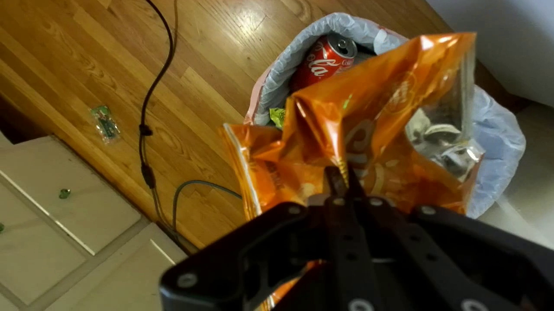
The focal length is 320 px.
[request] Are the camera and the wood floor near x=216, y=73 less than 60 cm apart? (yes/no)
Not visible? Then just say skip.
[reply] no
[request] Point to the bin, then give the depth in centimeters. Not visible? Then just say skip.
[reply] x=498, y=138, 41.5 cm
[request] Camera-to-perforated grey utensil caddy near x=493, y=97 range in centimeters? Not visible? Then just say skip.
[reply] skip
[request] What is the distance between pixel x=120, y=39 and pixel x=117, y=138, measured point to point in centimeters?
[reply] 35.9 cm
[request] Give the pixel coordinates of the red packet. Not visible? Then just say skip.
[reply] x=364, y=134
